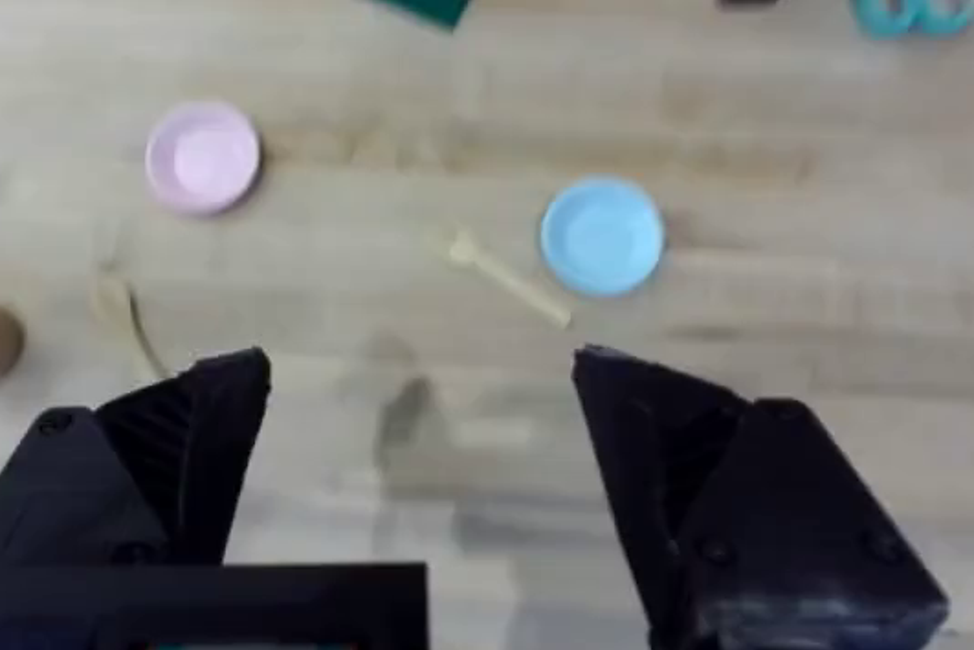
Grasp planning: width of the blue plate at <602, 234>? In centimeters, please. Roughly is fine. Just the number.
8
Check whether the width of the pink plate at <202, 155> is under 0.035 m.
nope
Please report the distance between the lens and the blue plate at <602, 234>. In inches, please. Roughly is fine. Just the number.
18
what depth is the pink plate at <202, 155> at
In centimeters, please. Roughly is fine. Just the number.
47
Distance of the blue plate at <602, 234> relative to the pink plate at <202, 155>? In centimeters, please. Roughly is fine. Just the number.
28
